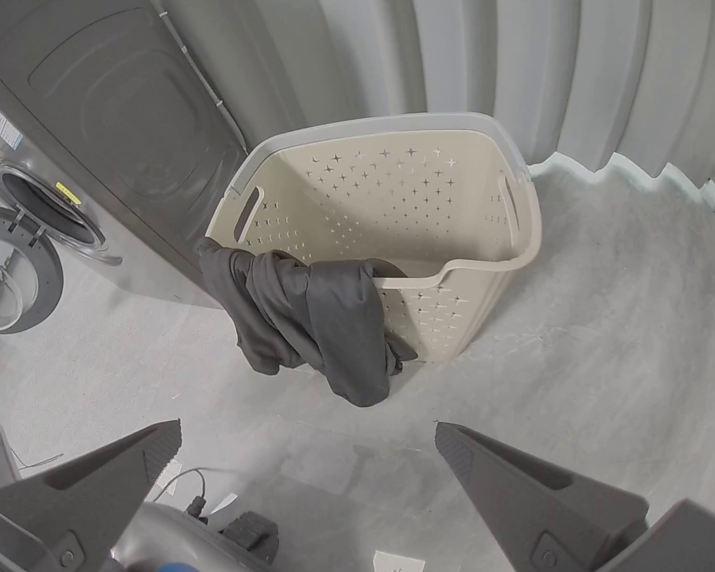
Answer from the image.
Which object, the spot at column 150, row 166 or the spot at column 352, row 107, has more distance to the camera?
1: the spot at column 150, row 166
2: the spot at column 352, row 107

2

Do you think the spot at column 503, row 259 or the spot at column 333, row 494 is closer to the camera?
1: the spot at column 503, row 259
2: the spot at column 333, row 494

1

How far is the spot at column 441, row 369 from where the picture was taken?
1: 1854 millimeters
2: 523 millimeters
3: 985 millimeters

2

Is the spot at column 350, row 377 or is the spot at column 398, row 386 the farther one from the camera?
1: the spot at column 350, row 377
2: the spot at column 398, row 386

2

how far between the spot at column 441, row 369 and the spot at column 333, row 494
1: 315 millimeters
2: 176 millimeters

1

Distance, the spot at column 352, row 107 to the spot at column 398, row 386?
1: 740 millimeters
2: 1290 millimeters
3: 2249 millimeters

1

